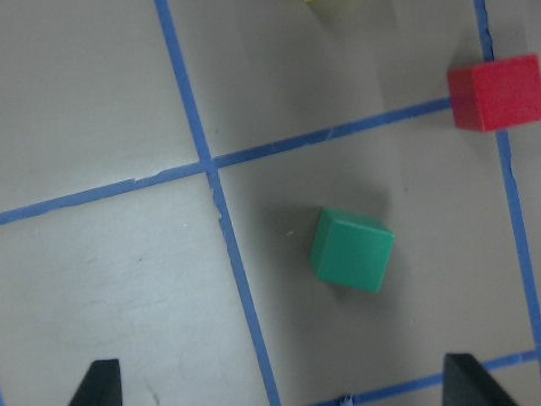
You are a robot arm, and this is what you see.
**From the jaws, how far left or right is the red block seen at (497,96)? Answer in a sentence.**
I'd say 0.17 meters to the right.

**How far ahead of the fingertips, along the approach axis, is the red block seen at (497,96)? Tell me briefly.**
Around 0.24 meters forward.

**How far up or down in the gripper frame must the TCP shift to be aligned with the red block seen at (497,96)? Tell me briefly.**
Roughly 0.09 meters up.

